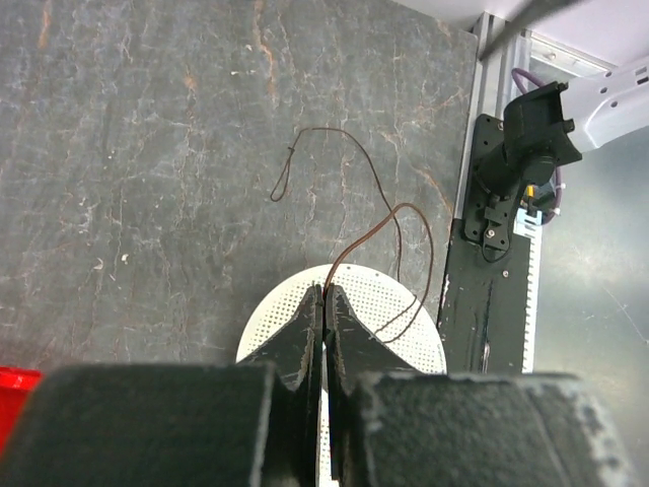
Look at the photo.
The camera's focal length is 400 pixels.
Could you estimate how far the spot at <471, 321> is from the camera? No need to be exact. Answer: 19 in
So how far away from us is the spot at <126, 202> in this picture? No need to be exact. Answer: 17 in
The spot at <237, 238> is how far from the camera? No need to be exact. Answer: 17 in
At what distance from the camera does the spot at <50, 158> appear? No need to be exact. Answer: 17 in
How far from the camera would you say the spot at <279, 132> is? No need to be exact. Answer: 20 in
